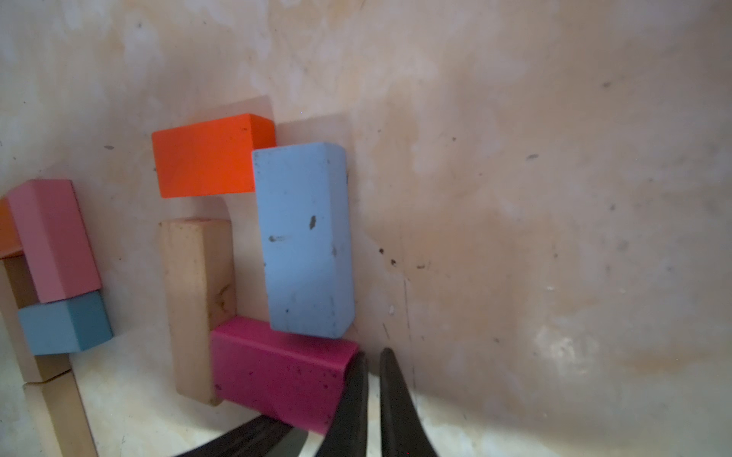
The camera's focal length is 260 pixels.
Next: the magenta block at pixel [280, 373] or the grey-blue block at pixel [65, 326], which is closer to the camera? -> The magenta block
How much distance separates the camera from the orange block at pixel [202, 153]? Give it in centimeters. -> 9.6 centimeters
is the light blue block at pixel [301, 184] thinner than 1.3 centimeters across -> No
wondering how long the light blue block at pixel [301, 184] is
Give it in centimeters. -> 6.0 centimeters
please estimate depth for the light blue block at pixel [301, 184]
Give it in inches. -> 3.3 inches
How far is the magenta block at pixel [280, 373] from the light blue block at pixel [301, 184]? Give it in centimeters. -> 6.5 centimeters
